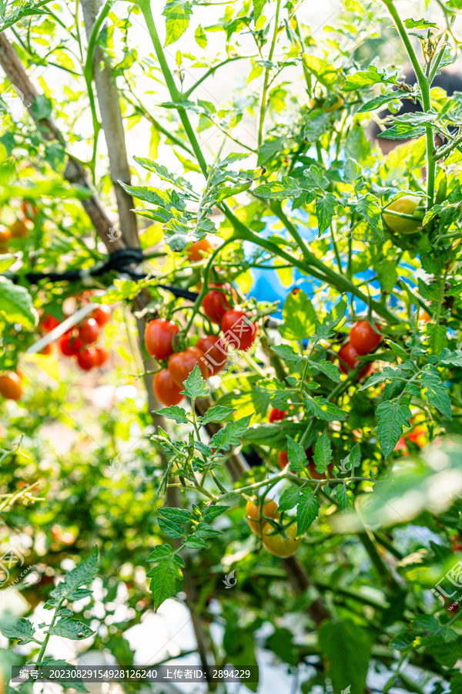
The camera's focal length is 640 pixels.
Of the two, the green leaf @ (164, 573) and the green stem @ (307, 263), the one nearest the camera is the green leaf.
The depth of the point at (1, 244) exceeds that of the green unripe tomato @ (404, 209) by 31.5 cm.
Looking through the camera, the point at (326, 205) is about 43.1 cm away.
